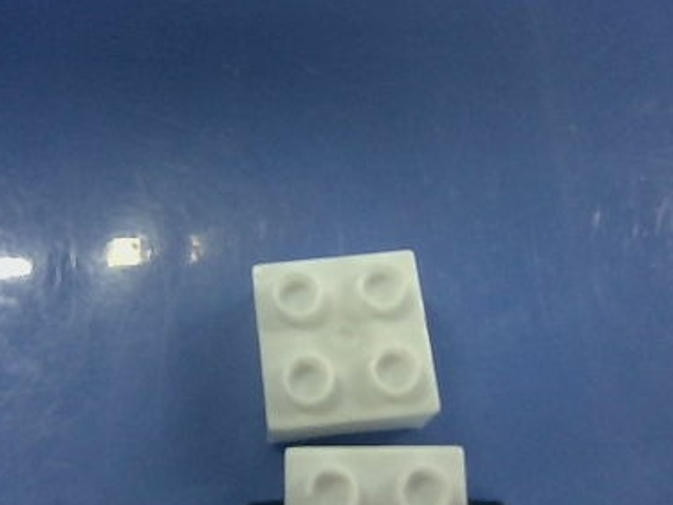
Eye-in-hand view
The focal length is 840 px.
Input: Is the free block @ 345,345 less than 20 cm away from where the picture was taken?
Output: Yes
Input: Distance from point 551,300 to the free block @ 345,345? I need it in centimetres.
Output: 5.4 cm
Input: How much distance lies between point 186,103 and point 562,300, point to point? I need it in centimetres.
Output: 9.5 cm
